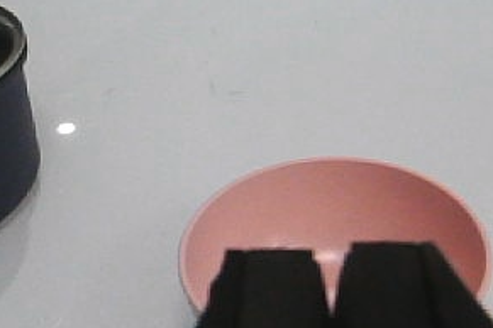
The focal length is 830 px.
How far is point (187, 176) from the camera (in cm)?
51.3
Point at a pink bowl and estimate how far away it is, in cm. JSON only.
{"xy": [319, 203], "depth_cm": 42.7}
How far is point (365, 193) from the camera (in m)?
0.429
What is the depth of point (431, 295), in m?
0.105
